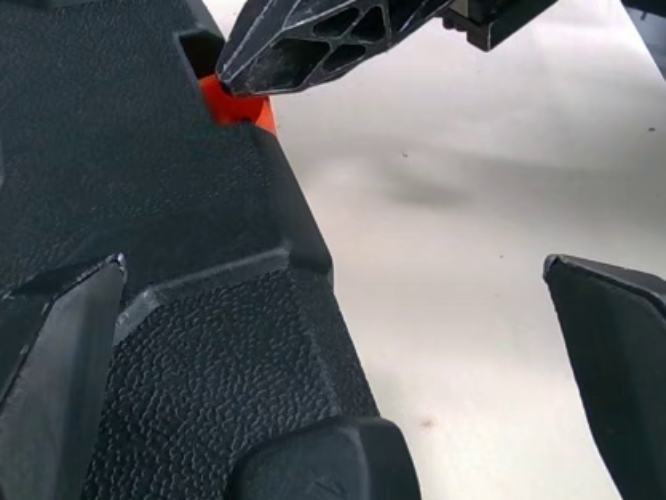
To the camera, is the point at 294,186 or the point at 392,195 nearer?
the point at 294,186

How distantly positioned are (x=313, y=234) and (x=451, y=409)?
0.213 ft

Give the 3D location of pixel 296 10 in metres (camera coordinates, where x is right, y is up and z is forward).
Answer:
(-0.008, 0.053, 0.138)

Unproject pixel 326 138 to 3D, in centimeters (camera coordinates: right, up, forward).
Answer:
(-0.3, 3.9, 21.8)

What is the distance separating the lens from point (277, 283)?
11.3 centimetres

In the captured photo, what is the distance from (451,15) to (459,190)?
0.057 meters

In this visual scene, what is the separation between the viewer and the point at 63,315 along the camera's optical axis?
7.5cm

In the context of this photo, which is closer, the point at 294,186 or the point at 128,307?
the point at 128,307

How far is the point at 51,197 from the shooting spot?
120 millimetres

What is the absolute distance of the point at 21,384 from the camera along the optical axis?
63 millimetres

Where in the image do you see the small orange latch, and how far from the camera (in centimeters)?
[240, 112], 14.5 centimeters

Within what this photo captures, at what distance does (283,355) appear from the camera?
104mm

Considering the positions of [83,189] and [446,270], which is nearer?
[83,189]

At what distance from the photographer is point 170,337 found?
105mm

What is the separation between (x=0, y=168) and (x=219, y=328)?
0.196ft

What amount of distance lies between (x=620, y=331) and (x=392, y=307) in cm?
9.1

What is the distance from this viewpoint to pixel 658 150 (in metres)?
0.235

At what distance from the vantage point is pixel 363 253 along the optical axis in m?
0.185
